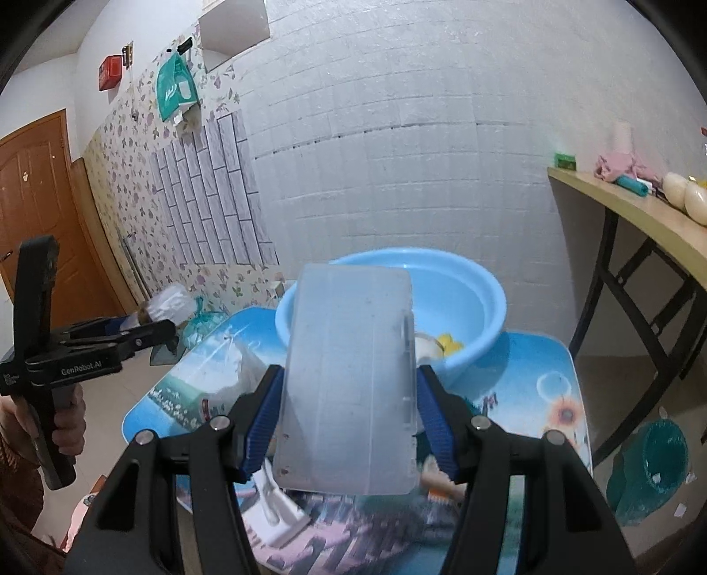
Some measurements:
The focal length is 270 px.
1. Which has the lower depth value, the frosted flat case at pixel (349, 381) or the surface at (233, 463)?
The surface at (233, 463)
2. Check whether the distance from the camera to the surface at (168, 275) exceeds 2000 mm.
No
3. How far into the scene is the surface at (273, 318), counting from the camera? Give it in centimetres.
47.4 cm
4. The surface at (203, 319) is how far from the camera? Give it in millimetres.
1185 mm
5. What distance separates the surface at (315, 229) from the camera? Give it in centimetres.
85.4 cm
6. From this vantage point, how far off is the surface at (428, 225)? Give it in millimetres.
728 mm
